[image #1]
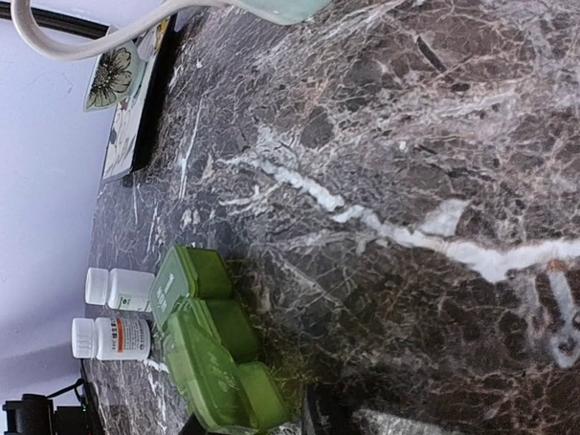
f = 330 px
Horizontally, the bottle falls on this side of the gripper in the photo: left
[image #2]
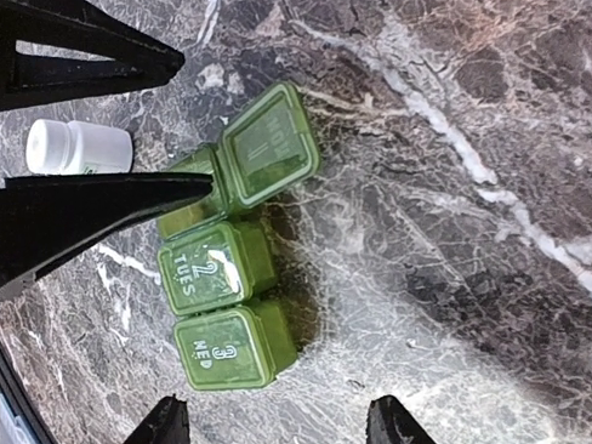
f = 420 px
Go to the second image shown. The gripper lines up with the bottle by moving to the left.
